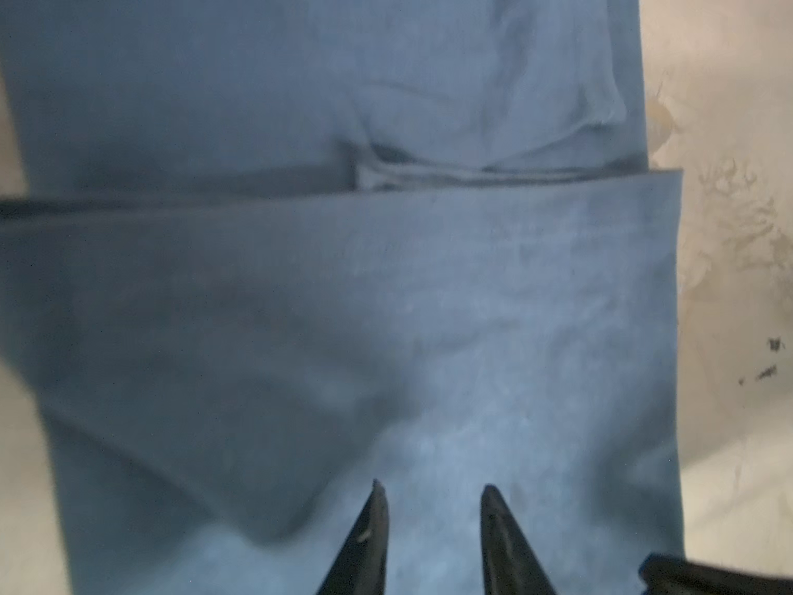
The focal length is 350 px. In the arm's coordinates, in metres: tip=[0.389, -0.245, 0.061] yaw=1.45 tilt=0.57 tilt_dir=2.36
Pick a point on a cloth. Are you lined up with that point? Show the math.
Cloth: pixel (272, 332)
Where the gripper would land: (397, 451)
Gap right in the picture ≈ -0.039 m
Gap up in the picture ≈ 0.042 m
Picture right, in the arm's axes = (cos(yaw), sin(yaw)) = (cos(1.45), sin(1.45)) = (0.121, 0.993)
Picture up, in the arm's axes = (-sin(yaw), cos(yaw)) = (-0.993, 0.121)
Move = gap right × picture right + gap up × picture up = -0.039 × (0.121, 0.993) + 0.042 × (-0.993, 0.121) = (-0.046, -0.034) m
New position = tip + move = (0.389, -0.245) + (-0.046, -0.034) = (0.343, -0.279) m
Length of the move = √((-0.046)² + (-0.034)²) = 0.057 m
Lined up (within 0.02 m)? 0.057 ≥ 0.02, so no
